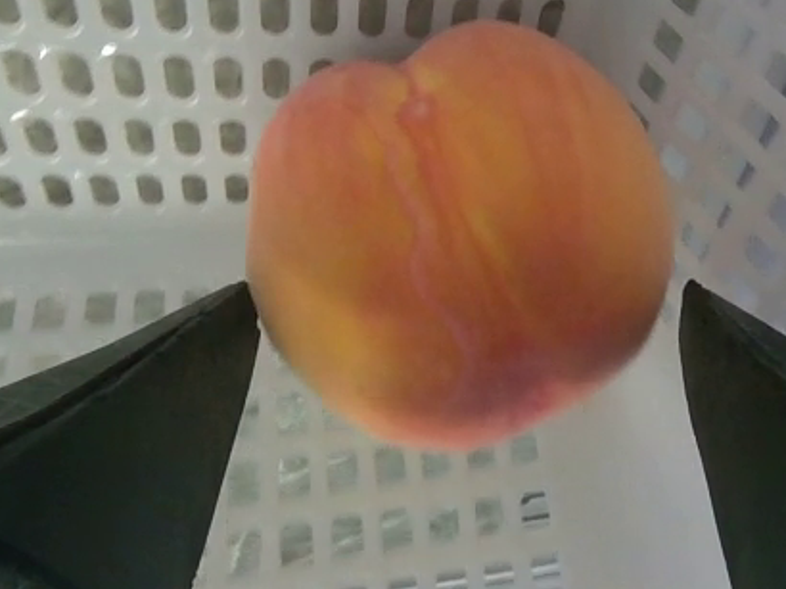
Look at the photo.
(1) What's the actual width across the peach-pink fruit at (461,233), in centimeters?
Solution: 7.3 cm
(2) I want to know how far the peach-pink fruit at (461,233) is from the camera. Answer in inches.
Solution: 4.4 in
